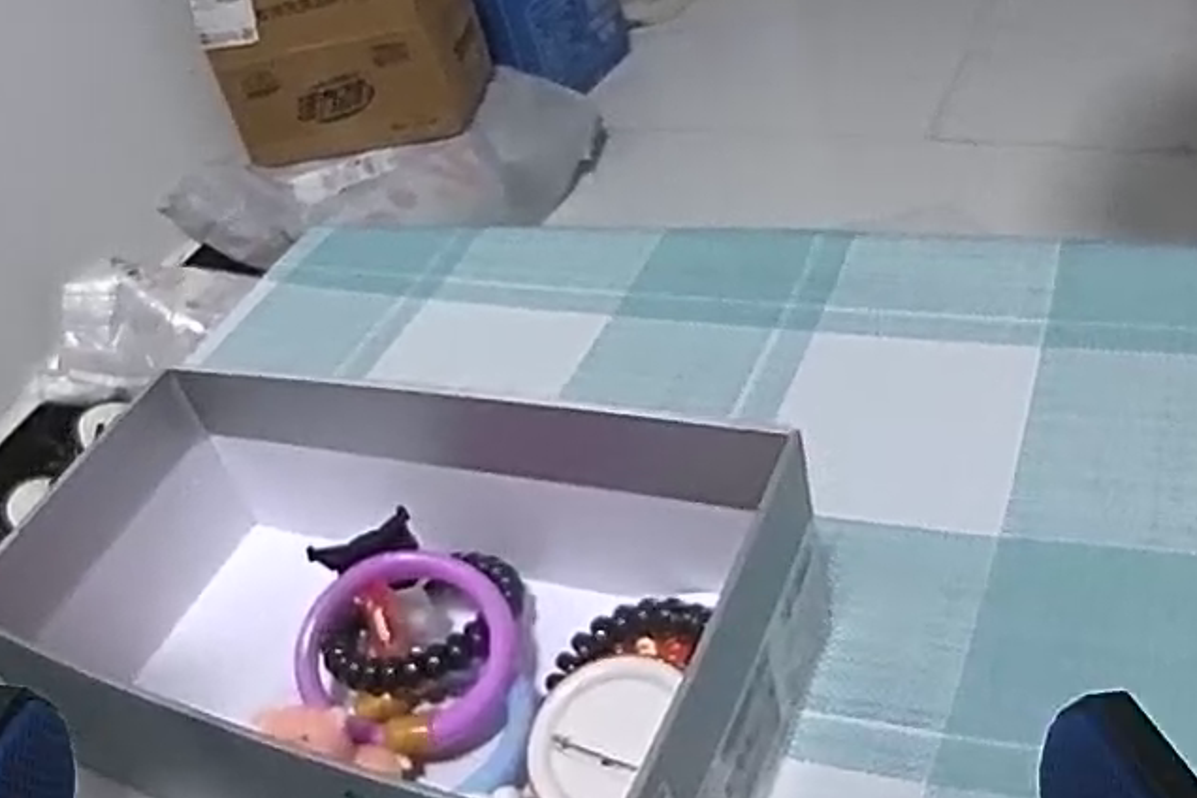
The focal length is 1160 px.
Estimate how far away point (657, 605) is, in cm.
26.1
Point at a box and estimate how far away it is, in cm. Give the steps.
Position in the image: (339, 40)
Edge pixels: (215, 75), (471, 5)
Size in pixels = √((471 - 215)² + (75 - 5)²) = 265 px
True size ≈ 28.9 cm
Distance = focal length × true size / size in pixels = 1160 × 28.9 / 265 = 126.5 cm
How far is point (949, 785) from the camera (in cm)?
21.9
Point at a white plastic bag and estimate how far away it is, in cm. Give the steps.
Position in the image: (537, 134)
Edge pixels: (209, 246), (599, 119)
Size in pixels = √((599 - 209)² + (246 - 119)²) = 410 px
True size ≈ 46.2 cm
Distance = focal length × true size / size in pixels = 1160 × 46.2 / 410 = 130.7 cm
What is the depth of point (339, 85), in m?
1.195
